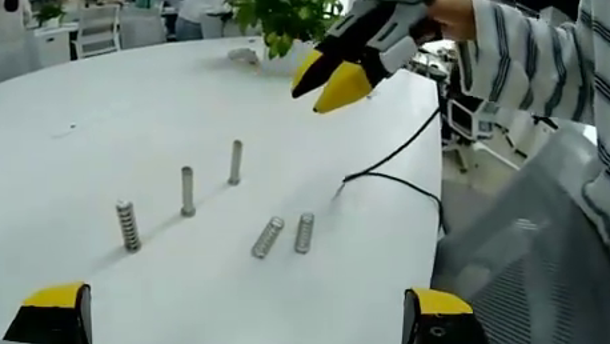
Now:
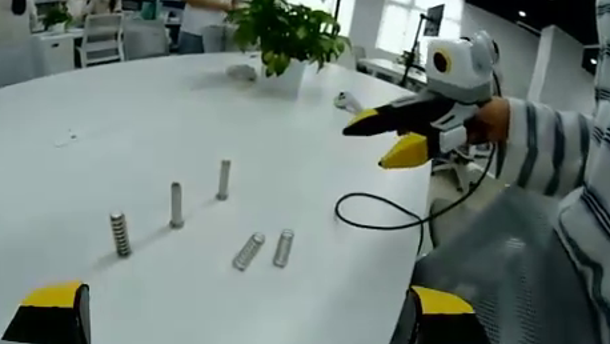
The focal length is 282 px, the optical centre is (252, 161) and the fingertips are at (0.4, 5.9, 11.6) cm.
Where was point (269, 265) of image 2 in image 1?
[289, 251]
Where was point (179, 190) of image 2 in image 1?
[190, 174]
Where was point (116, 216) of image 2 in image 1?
[123, 206]
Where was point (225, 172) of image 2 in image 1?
[237, 155]
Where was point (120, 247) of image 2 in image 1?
[128, 240]
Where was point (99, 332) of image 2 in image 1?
[100, 331]
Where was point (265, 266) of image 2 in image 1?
[285, 252]
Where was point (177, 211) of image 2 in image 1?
[189, 197]
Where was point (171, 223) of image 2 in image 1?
[182, 211]
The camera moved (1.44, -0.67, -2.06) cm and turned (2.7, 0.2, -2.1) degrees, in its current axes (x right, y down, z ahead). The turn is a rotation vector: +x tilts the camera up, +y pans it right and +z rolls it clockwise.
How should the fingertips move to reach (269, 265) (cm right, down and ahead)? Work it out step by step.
In image 1: (289, 251)
Lens distortion: small
Corrected for the turn = (289, 251) rotated by (-2.7, -0.2, 2.1) degrees = (285, 267)
Disparity in x = 285 − 269 = 16 px
Pixels from centre = 285 − 252 = 33 px
Depth = (focal length × move right − pixels from centre × move ahead) ÷ disparity = (282 × 1.44 − 33 × (-2.06)) ÷ 16 = (406.08 − (-67.98)) ÷ 16 = 474.06 ÷ 16 = 29.6 cm
Right of the camera ≈ 1.8 cm
Down from the camera ≈ 11.4 cm
From the fingertips = (right, down, depth) − fingertips = (1.8, 11.4, 29.6) − (0.4, 5.9, 11.6) = (1.4, 5.5, 18.0) cm
Would closing now pinch that exact spot? no
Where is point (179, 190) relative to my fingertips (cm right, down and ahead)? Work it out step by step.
In image 1: (190, 174)
Lens distortion: small
Corrected for the turn = (190, 174) rotated by (-2.7, -0.2, 2.1) degrees = (188, 185)
Disparity in x = 188 − 179 = 9 px, too small to triangulate
Estimated depth ≈ 29.8 cm
Right of the camera ≈ -8.0 cm
Down from the camera ≈ 3.1 cm
From the fingertips = (right, down, depth) − fingertips = (-8.0, 3.1, 29.8) − (0.4, 5.9, 11.6) = (-8.4, -2.8, 18.2) cm
Would closing now pinch that exact spot? no
